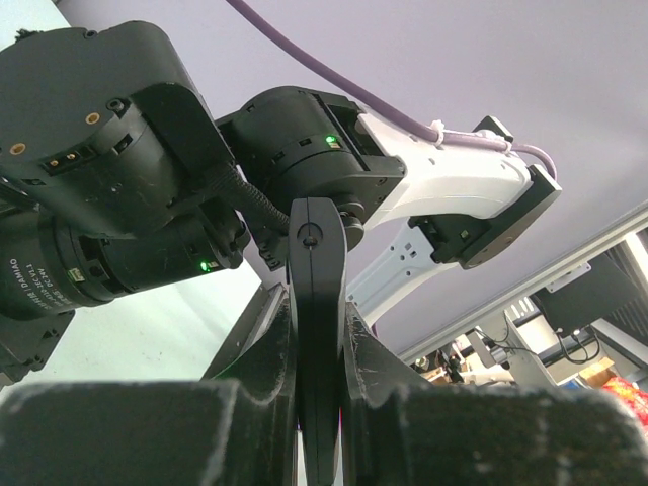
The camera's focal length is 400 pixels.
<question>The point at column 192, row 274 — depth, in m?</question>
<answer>0.19 m</answer>
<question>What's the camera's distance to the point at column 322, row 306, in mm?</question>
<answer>90 mm</answer>
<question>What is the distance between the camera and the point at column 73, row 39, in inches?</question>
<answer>5 in</answer>
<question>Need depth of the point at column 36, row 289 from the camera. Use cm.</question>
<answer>18 cm</answer>
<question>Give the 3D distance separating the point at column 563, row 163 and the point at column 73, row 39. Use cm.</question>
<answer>90 cm</answer>
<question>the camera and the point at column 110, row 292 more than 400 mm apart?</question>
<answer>no</answer>
